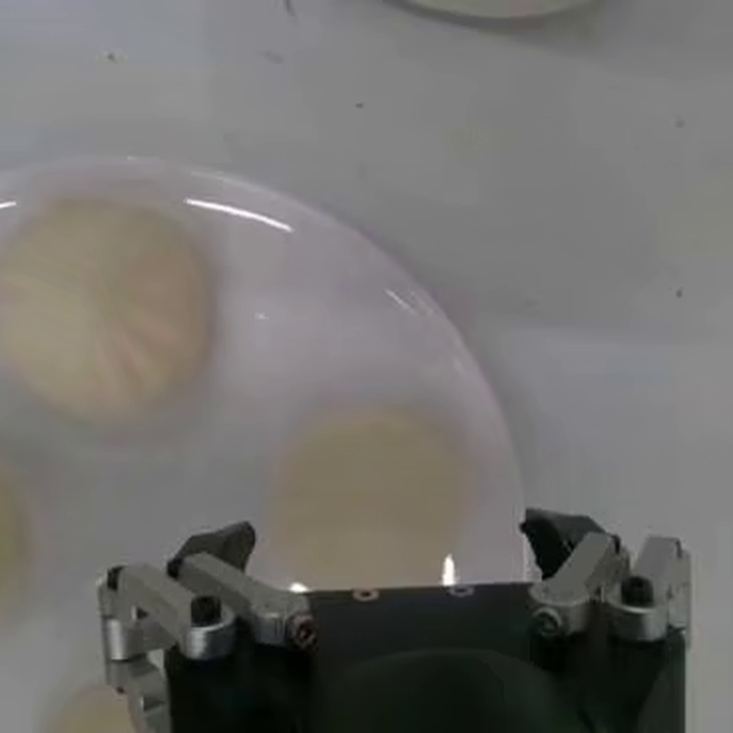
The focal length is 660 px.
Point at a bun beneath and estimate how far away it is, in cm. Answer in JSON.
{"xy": [369, 488], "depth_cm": 28.9}
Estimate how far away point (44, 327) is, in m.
0.260
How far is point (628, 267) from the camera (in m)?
0.341
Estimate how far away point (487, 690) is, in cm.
12.7
